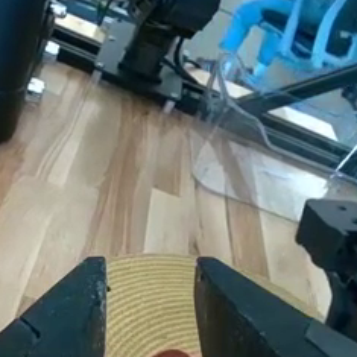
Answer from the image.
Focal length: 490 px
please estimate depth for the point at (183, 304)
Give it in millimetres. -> Maybe 422 mm.
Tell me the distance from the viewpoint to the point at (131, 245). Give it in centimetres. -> The depth is 45.5 cm.
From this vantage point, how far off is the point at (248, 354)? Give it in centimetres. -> Close to 7.6 cm.
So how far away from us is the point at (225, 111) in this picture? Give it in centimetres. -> The point at (225, 111) sits about 62.8 cm away.
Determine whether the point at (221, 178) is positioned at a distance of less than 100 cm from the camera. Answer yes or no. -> Yes.
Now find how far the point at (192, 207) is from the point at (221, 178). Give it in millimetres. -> ~81 mm
